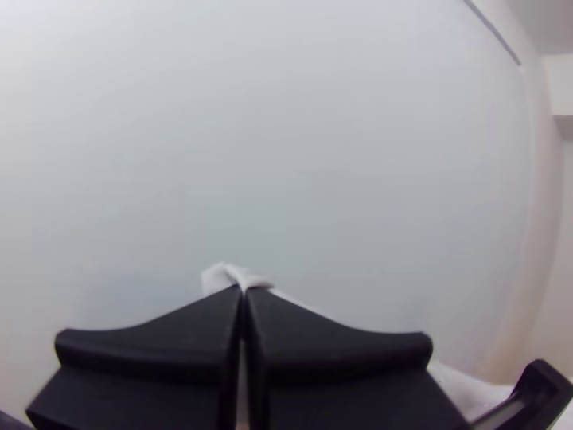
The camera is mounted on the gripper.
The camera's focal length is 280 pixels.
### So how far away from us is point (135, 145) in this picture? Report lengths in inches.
10.4

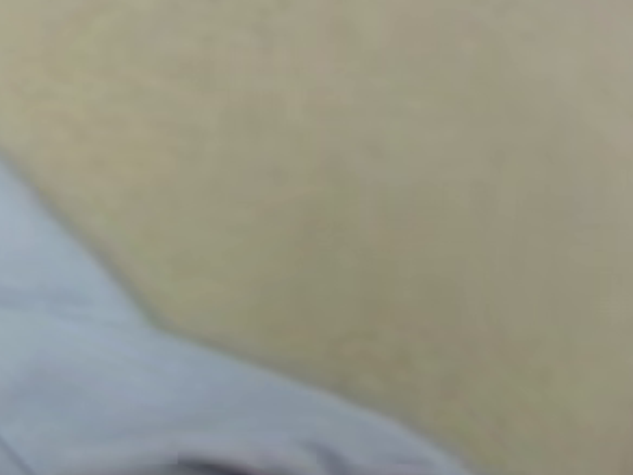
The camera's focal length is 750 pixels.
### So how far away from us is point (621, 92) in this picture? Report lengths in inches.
12.8

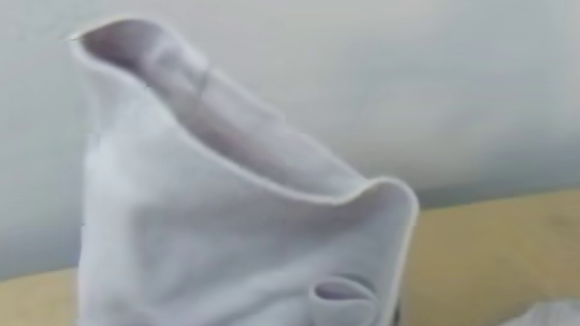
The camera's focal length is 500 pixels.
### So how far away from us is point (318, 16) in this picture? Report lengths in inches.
13.2

